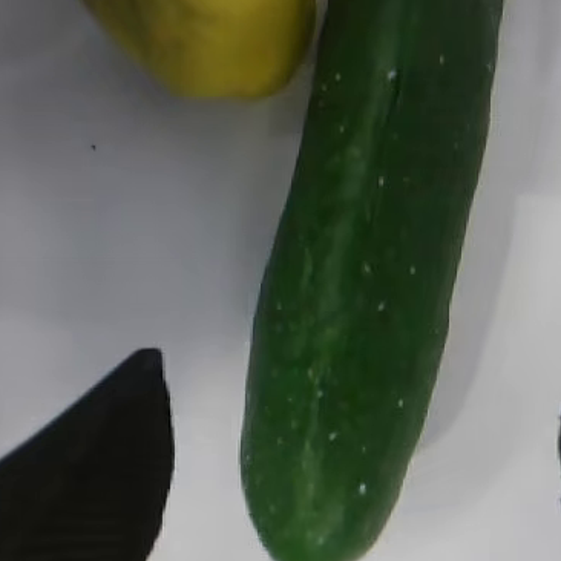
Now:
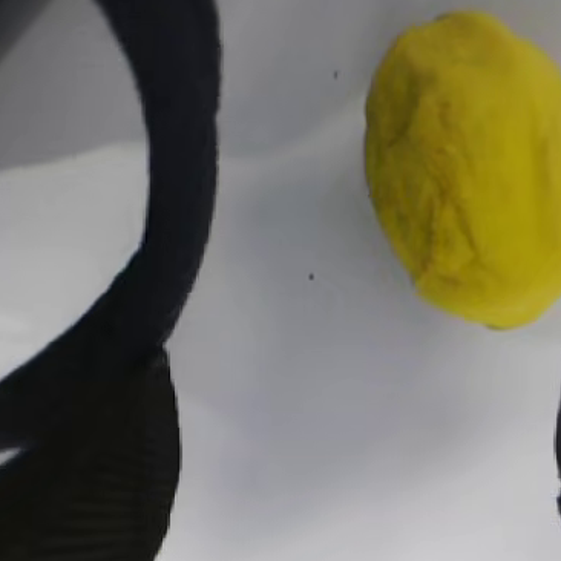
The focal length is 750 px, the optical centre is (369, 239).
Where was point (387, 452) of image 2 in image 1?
[217, 310]
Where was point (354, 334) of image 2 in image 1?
[169, 192]
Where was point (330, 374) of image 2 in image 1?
[150, 238]
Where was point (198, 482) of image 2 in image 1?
[26, 380]
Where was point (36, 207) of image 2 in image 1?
out of view
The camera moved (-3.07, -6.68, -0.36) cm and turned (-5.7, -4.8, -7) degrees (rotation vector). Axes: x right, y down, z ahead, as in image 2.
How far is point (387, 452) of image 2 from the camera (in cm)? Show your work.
In image 1: (217, 310)
Lens distortion: small
With the camera's turn undone = (217, 310) rotated by (5.7, 4.8, 7) degrees = (279, 220)
Parallax in y = 220 - 452 = -232 px
Pixels from centre = 220 - 239 = -19 px
Depth = (focal length × move down - pixels from centre × move ahead) / parallax = (750 × (-6.68) - (-19) × (-0.36)) / (-232) = (-5010 - 6.84) / (-232) = -5016.84 / (-232) = 21.6 cm
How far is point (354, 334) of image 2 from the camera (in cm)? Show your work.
In image 1: (169, 192)
Lens distortion: small
With the camera's turn undone = (169, 192) rotated by (5.7, 4.8, 7) degrees = (244, 98)
Parallax in y = 98 - 334 = -236 px
Pixels from centre = 98 - 239 = -141 px
Depth = (focal length × move down - pixels from centre × move ahead) / parallax = (750 × (-6.68) - (-141) × (-0.36)) / (-236) = (-5010 - 50.76) / (-236) = -5060.76 / (-236) = 21.4 cm
